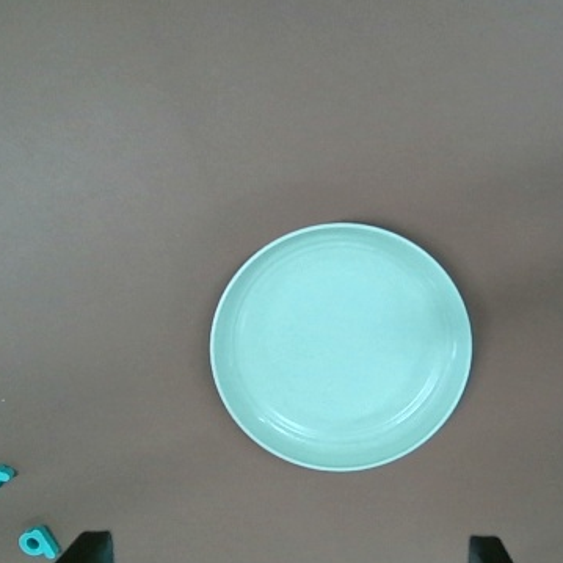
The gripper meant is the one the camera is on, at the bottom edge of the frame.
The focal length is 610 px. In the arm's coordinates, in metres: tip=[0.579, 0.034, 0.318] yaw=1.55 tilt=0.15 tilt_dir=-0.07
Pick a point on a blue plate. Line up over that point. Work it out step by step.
Blue plate: at (341, 334)
Where the gripper would land: (320, 299)
Offset right in the picture ≈ 0.016 m
Offset up in the picture ≈ -0.029 m
Picture right, in the arm's axes = (cos(yaw), sin(yaw)) = (cos(1.55), sin(1.55)) = (0.021, 1.000)
Picture up, in the arm's axes = (-sin(yaw), cos(yaw)) = (-1.000, 0.021)
Move = offset right * picture right + offset up * picture up = 0.016 * (0.021, 1.000) + (-0.029) * (-1.000, 0.021) = (0.029, 0.015) m
Target = tip + move = (0.579, 0.034) + (0.029, 0.015) = (0.608, 0.049) m
Length of the move = sqrt(0.029^2 + 0.015^2) = 0.033 m
Lined up before moving (within 0.02 m)? 0.033 >= 0.02, so no
